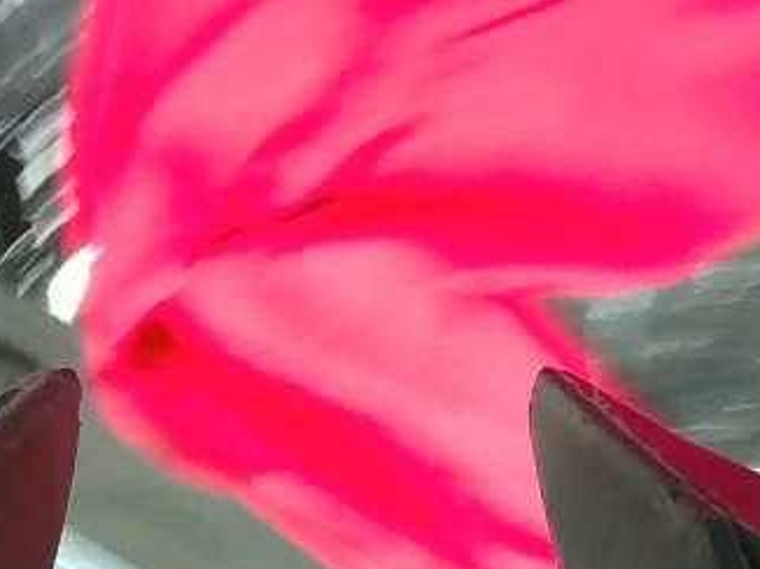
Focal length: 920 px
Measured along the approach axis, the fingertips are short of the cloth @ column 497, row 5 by 145 mm.
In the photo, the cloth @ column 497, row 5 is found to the right of the gripper.
